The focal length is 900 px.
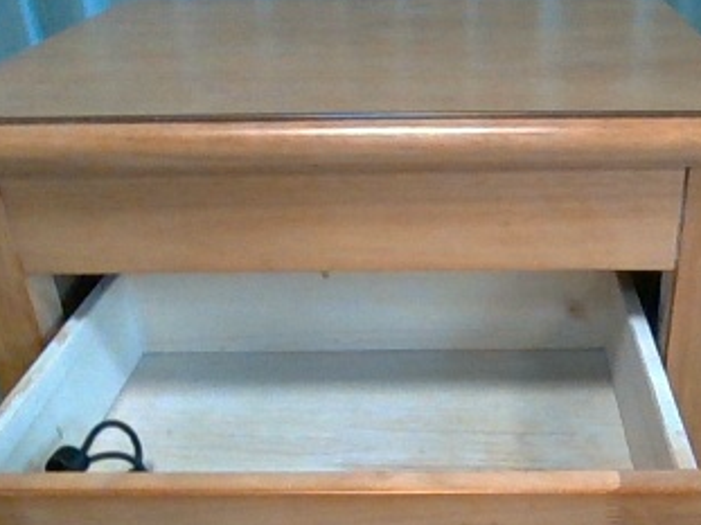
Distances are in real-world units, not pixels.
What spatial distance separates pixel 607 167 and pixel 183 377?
326 mm

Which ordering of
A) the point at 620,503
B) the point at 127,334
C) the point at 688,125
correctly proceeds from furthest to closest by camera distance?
the point at 127,334 → the point at 688,125 → the point at 620,503

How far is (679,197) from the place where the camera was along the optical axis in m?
0.473

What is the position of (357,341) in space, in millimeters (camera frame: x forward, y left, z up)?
(642, -6, -57)

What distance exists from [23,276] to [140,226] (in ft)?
0.262

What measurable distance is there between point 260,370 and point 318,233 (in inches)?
6.26

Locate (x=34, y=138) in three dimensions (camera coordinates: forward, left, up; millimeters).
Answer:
(496, 161, 62)

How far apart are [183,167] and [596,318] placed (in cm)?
29.2

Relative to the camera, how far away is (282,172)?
1.622 ft

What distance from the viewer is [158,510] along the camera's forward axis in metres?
0.360

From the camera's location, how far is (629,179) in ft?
1.548

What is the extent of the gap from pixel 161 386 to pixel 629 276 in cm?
32.2

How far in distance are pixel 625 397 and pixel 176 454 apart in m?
0.277

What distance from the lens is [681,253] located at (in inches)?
19.10

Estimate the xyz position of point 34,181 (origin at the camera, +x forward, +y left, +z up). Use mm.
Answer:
(515, 168, 42)

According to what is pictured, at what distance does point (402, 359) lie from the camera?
630 mm

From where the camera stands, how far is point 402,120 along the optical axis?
0.473 meters

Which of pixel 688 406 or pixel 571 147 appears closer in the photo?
pixel 571 147

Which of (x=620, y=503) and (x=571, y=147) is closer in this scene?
(x=620, y=503)

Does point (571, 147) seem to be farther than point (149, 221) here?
No

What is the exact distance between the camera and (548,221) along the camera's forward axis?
48.8 cm

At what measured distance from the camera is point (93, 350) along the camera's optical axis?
0.579 metres

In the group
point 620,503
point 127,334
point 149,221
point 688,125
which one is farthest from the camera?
point 127,334
